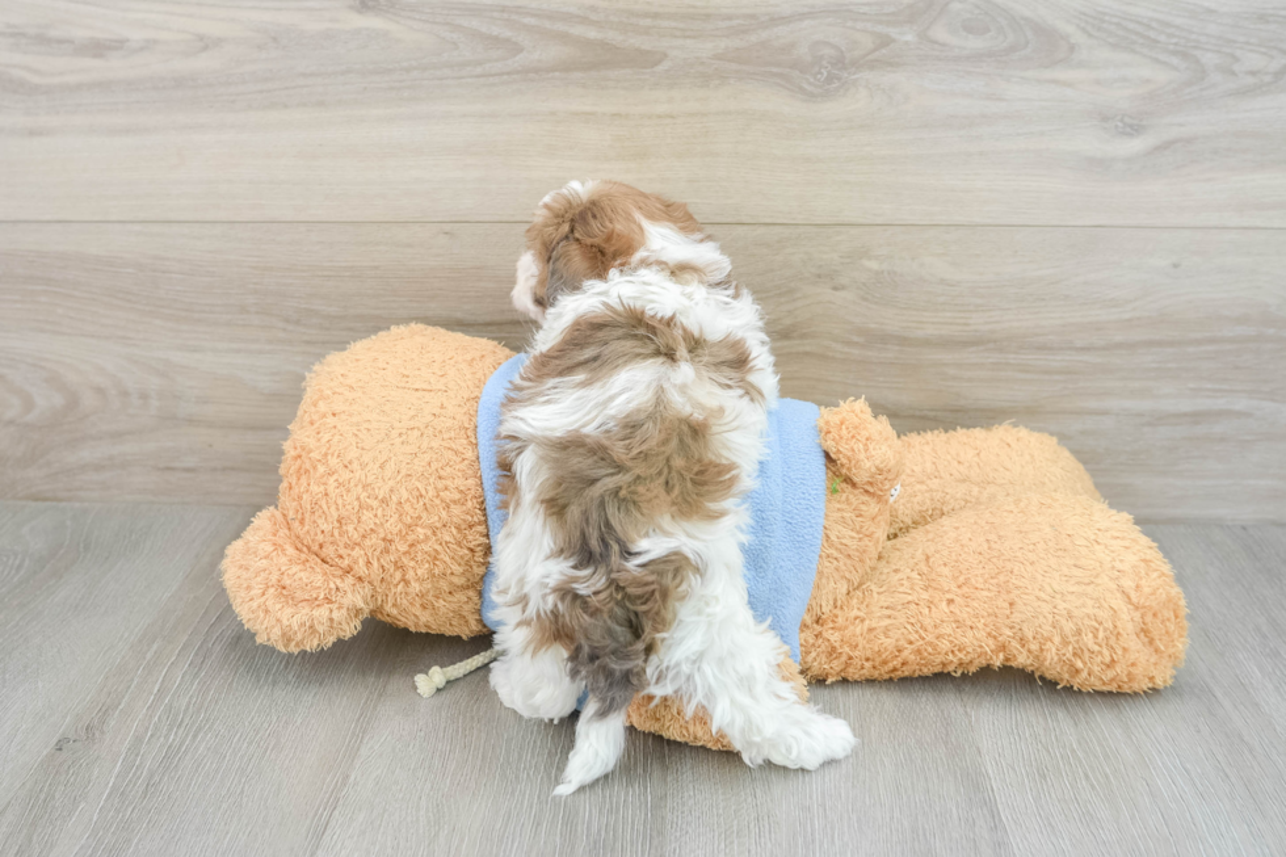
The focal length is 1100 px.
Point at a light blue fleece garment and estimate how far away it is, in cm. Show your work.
Pixel: (767, 501)
Edges: (478, 452), (819, 530)
Apparent size = √((819 - 478)² + (530 - 452)²) = 350 px
True size ≈ 20.2 cm
Distance from the camera = focal length · true size / apparent size = 1100 · 20.2 / 350 = 63.5 cm
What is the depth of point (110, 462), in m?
0.865
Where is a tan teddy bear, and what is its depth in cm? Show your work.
Pixel: (873, 582)
Edges: (282, 490), (1181, 595)
Apparent size = √((1181 - 282)² + (595 - 490)²) = 905 px
True size ≈ 54.4 cm
Distance from the camera = focal length · true size / apparent size = 1100 · 54.4 / 905 = 66.1 cm
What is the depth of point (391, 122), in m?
0.737
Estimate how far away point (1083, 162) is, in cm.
73.1
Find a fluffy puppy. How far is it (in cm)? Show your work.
Pixel: (638, 486)
Edges: (612, 187), (617, 759)
Apparent size = √((617 - 612)² + (759 - 187)²) = 572 px
True size ≈ 30.3 cm
Distance from the camera = focal length · true size / apparent size = 1100 · 30.3 / 572 = 58.3 cm
